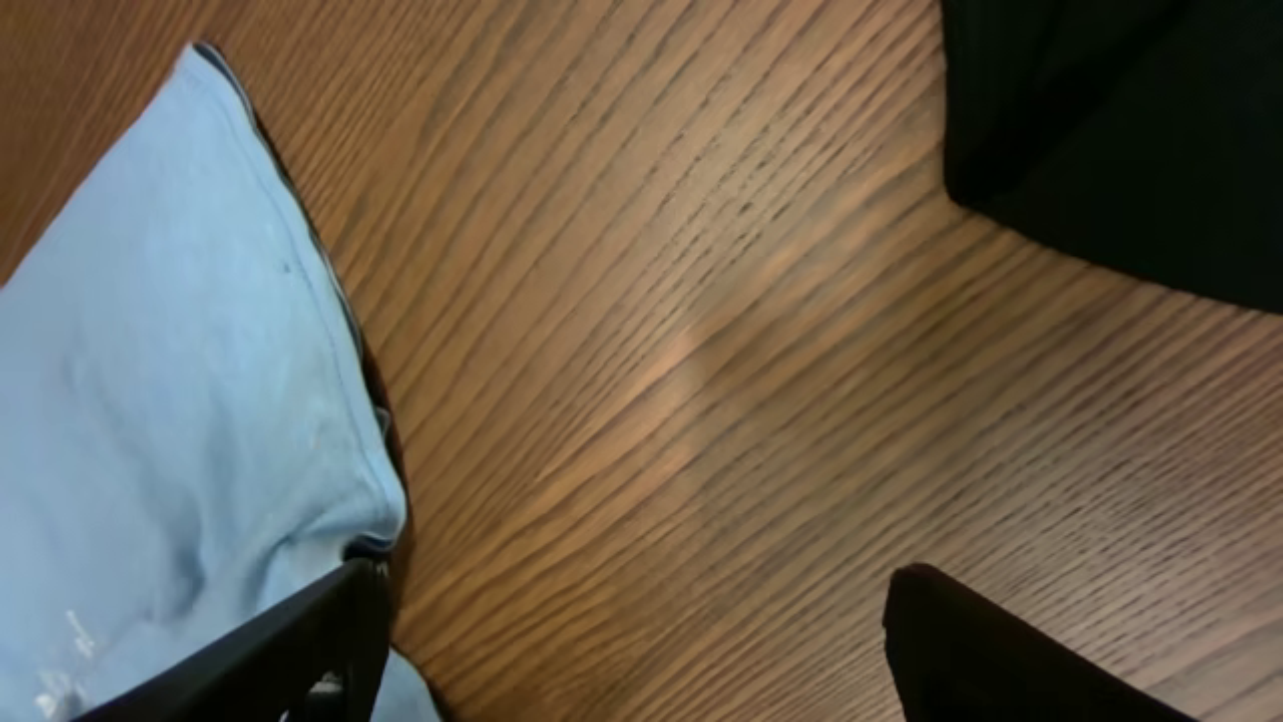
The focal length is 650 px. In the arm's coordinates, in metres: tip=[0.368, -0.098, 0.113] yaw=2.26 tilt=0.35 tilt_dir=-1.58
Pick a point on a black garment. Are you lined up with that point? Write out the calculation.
Black garment: pixel (1115, 131)
Where the gripper would land: (738, 394)
Error right in the image ≈ 0.091 m
Error up in the image ≈ 0.077 m
Image right, in the arm's axes = (cos(yaw), sin(yaw)) = (cos(2.26), sin(2.26)) = (-0.636, 0.772)
Image up, in the arm's axes = (-sin(yaw), cos(yaw)) = (-0.772, -0.636)
Move = error right * image right + error up * image up = 0.091 * (-0.636, 0.772) + 0.077 * (-0.772, -0.636) = (-0.117, 0.021) m
Target = tip + move = (0.368, -0.098) + (-0.117, 0.021) = (0.251, -0.077) m
Length of the move = sqrt((-0.117)^2 + 0.021^2) = 0.119 m
Lined up (within 0.02 m)? 0.119 >= 0.02, so no
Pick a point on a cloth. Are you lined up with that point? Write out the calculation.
Cloth: pixel (197, 478)
Where the gripper would land: (738, 394)
Error right in the image ≈ -0.239 m
Error up in the image ≈ -0.059 m
Image right, in the arm's axes = (cos(yaw), sin(yaw)) = (cos(2.26), sin(2.26)) = (-0.636, 0.772)
Image up, in the arm's axes = (-sin(yaw), cos(yaw)) = (-0.772, -0.636)
Move = error right * image right + error up * image up = -0.239 * (-0.636, 0.772) + (-0.059) * (-0.772, -0.636) = (0.198, -0.147) m
Target = tip + move = (0.368, -0.098) + (0.198, -0.147) = (0.566, -0.245) m
Length of the move = sqrt(0.198^2 + (-0.147)^2) = 0.247 m
Lined up (within 0.02 m)? 0.247 >= 0.02, so no
